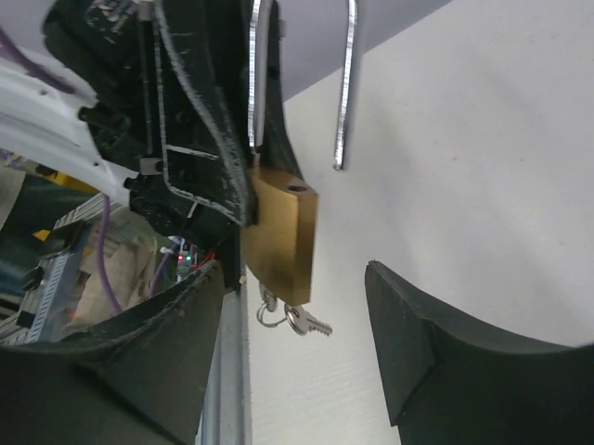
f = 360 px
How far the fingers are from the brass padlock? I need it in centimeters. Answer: 1.6 cm
